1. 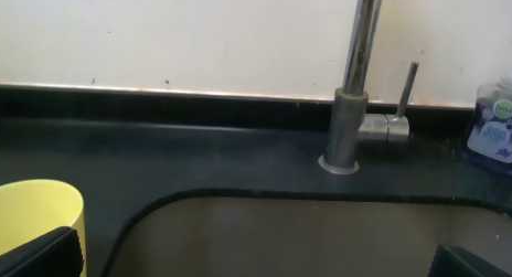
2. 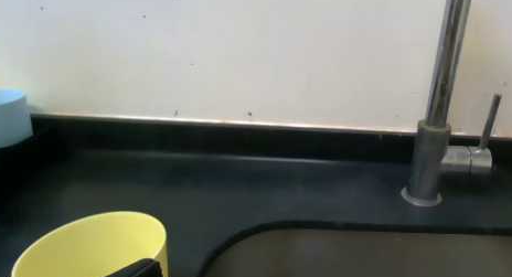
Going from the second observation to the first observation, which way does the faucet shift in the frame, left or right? left
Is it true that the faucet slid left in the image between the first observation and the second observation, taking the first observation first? no
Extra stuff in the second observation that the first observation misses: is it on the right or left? left
